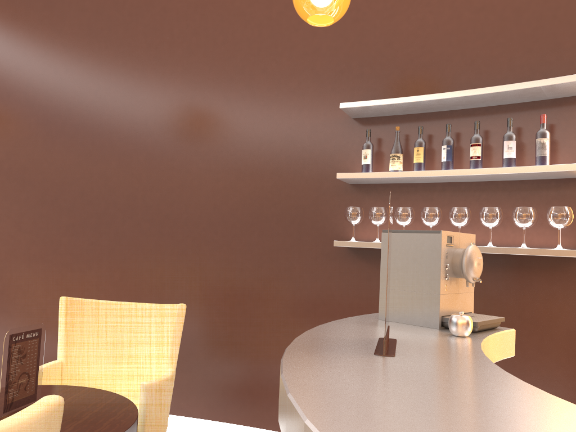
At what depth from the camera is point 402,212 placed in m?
2.98

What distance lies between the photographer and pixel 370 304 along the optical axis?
3210 mm

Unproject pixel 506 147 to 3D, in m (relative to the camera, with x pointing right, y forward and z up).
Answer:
(1.19, 2.72, 0.38)

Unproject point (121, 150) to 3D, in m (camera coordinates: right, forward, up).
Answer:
(-1.29, 3.85, 0.51)

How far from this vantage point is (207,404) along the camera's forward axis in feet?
11.7

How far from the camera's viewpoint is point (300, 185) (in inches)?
137

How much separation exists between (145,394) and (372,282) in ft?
5.06

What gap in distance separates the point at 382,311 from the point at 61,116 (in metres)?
3.18

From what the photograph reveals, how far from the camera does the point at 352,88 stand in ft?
11.1

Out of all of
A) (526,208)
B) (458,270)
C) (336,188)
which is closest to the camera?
(458,270)

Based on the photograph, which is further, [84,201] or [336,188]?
[84,201]

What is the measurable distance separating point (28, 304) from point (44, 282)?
0.21 metres

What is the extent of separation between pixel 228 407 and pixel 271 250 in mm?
1152

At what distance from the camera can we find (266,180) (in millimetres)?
3556

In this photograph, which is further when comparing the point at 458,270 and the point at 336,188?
the point at 336,188

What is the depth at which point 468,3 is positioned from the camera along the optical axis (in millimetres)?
3058

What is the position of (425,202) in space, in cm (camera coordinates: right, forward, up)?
(85, 310, 8)

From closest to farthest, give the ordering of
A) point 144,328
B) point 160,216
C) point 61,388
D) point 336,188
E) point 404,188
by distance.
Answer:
1. point 61,388
2. point 144,328
3. point 404,188
4. point 336,188
5. point 160,216

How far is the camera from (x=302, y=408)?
80 cm

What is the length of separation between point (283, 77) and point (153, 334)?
196cm

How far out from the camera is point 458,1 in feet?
10.1

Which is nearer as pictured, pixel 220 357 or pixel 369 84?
pixel 369 84

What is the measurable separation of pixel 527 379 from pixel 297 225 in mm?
1660
